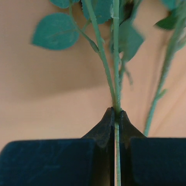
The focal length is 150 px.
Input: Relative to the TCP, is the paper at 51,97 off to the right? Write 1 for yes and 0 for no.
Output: 0
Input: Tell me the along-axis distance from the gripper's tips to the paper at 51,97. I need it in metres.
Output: 0.007m
